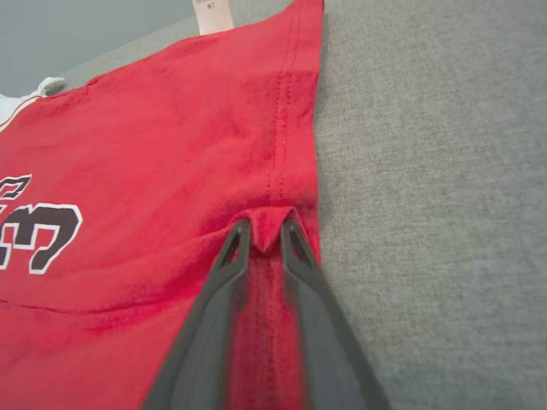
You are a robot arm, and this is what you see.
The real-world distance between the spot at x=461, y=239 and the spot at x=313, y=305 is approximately 6.1 centimeters.
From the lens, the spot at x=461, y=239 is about 9.6 centimeters away.
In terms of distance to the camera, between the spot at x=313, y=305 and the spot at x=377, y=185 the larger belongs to the spot at x=377, y=185.
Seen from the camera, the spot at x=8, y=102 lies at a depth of 26.7 centimeters.
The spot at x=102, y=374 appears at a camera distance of 9.5 centimeters.
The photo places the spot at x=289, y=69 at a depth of 13.0 centimeters.
